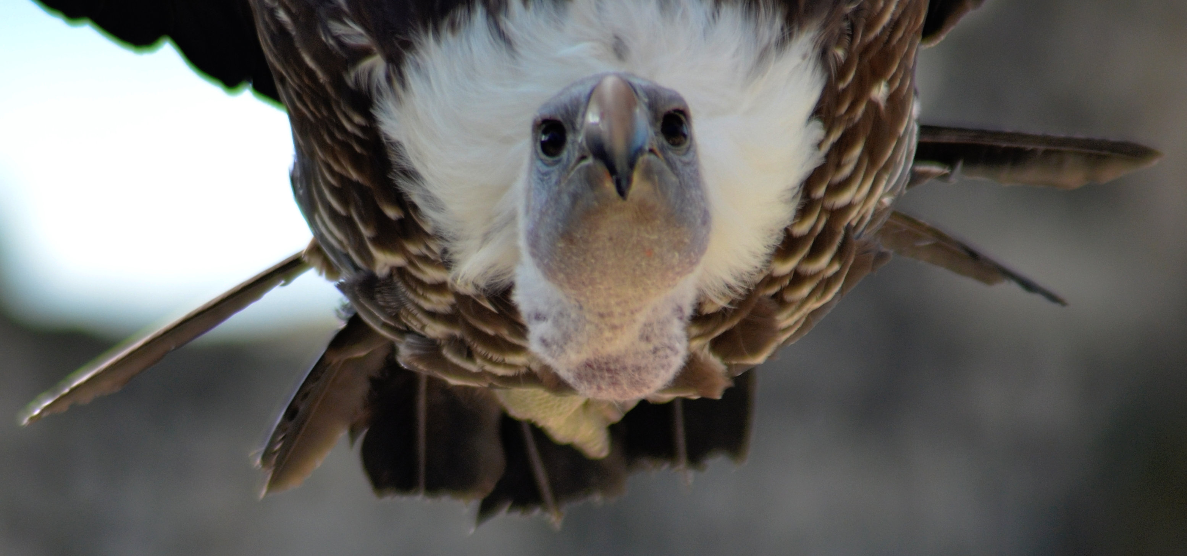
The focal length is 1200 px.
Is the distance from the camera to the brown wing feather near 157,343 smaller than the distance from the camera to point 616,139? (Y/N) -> N
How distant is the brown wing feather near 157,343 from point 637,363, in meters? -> Between point 637,363 and the brown wing feather near 157,343, the distance is 0.292 m.
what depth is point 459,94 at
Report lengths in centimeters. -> The camera is separated from point 459,94 by 49.0 cm.
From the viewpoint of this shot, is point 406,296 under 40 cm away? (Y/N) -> N
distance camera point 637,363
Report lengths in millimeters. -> Measured from the camera, point 637,363 is 480 mm away.
